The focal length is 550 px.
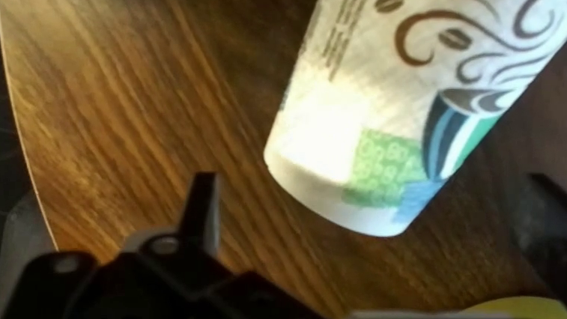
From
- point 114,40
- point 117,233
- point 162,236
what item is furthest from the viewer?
point 117,233

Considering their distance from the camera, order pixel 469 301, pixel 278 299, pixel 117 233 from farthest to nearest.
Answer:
pixel 469 301
pixel 117 233
pixel 278 299

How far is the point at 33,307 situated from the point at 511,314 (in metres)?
0.22

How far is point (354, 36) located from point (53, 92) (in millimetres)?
126

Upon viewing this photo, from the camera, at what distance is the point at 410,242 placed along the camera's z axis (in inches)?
10.30

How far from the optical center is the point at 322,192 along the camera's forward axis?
6.87 inches

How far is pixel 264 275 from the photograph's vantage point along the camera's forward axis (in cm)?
25.8

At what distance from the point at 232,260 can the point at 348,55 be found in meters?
0.13

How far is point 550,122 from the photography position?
249mm

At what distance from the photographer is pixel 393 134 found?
16.2cm

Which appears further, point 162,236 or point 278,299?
point 162,236

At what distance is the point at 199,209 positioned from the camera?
13.3 cm

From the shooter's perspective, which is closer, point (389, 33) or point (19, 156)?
point (389, 33)

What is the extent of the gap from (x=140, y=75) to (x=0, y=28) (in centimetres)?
5.5

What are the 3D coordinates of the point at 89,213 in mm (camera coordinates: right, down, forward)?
(-84, 23, 235)

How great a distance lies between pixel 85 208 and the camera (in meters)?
0.23

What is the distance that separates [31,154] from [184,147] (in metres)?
0.06

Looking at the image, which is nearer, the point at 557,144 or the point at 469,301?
the point at 557,144

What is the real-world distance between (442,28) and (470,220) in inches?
5.47

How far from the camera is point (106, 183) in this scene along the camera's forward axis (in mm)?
231

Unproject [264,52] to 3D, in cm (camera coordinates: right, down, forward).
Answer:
(-0.8, -4.3, 22.0)

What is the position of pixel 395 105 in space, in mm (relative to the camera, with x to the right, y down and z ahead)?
(32, -16, 158)

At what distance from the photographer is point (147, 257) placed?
11.2 centimetres
